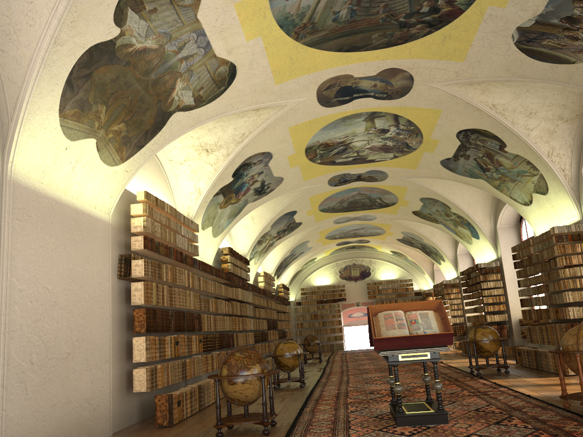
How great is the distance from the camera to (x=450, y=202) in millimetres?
21253

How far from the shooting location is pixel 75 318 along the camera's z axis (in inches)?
333

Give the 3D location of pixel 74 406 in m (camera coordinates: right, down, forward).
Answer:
(-3.51, 3.05, 8.16)

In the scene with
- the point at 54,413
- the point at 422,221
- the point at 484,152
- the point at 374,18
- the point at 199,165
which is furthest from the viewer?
the point at 422,221

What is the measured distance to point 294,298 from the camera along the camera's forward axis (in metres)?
39.2

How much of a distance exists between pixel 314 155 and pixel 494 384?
8827 mm

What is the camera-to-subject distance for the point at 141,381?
32.4 ft

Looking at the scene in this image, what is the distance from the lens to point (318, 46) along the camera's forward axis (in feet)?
35.1

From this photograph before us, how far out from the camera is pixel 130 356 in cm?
1066

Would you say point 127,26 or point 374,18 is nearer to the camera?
point 127,26

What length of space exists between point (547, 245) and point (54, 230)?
12486 millimetres

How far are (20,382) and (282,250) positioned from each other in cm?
2280

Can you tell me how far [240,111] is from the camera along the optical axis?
12081mm

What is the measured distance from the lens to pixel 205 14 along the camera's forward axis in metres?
8.55

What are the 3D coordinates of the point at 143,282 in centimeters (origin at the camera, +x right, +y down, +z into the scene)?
(-301, 130, 1031)

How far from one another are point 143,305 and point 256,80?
213 inches

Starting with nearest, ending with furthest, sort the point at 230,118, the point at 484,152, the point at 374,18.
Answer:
the point at 374,18 < the point at 230,118 < the point at 484,152

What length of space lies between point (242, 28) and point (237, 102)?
2473 millimetres

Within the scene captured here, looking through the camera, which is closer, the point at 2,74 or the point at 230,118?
the point at 2,74

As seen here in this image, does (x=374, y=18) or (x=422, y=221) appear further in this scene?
(x=422, y=221)

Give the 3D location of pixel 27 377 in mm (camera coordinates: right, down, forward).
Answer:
(-3691, 2230, 7052)

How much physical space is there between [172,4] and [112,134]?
103 inches

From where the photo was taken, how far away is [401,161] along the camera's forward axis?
18.4 m
